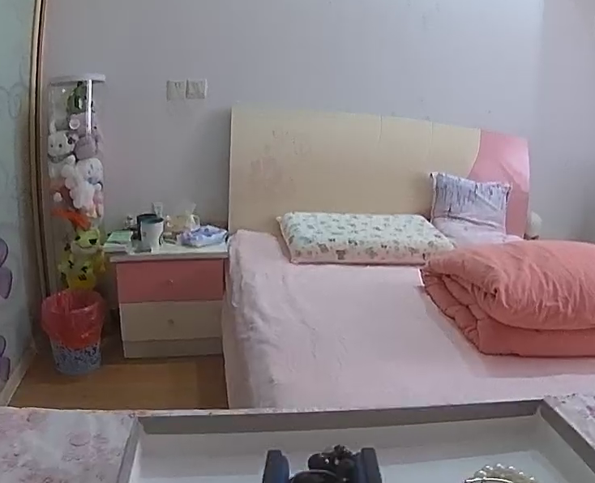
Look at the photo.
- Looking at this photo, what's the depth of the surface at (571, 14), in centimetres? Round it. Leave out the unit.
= 228
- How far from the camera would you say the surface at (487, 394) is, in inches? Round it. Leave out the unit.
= 40
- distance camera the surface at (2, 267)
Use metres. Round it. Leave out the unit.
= 1.66
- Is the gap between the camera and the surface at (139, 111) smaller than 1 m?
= nope
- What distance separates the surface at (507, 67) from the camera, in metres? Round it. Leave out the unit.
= 2.30
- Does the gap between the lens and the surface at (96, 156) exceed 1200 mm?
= yep
